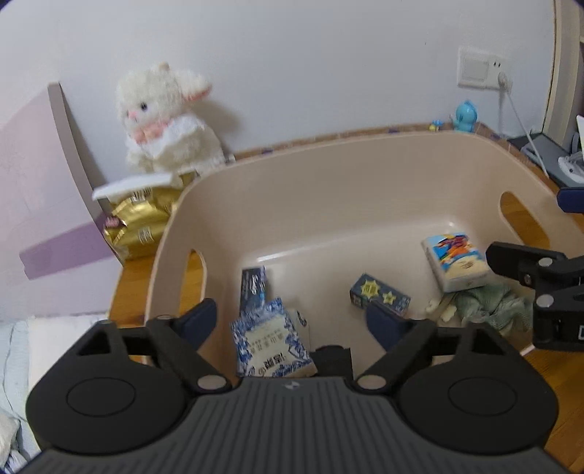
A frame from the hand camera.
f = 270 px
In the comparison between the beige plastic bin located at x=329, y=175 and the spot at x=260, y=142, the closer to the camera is the beige plastic bin located at x=329, y=175.
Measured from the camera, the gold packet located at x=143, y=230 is 31.4 cm away.
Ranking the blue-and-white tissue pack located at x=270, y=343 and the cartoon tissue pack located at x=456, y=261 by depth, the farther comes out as the cartoon tissue pack.
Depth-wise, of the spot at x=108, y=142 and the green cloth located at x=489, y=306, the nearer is the green cloth located at x=489, y=306.
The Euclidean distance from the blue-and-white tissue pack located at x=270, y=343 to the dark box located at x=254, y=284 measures 8.4 cm.
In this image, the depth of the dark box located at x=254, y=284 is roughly 25.4 cm.
